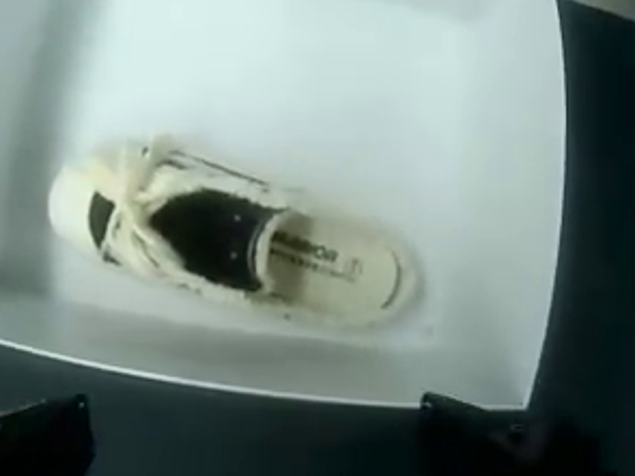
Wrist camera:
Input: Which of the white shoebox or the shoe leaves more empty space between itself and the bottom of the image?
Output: the white shoebox
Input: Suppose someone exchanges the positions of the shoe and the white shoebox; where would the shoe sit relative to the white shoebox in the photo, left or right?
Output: right
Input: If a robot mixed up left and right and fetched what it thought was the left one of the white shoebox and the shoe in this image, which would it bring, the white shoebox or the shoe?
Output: the white shoebox
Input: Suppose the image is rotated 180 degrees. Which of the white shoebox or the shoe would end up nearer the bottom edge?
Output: the white shoebox
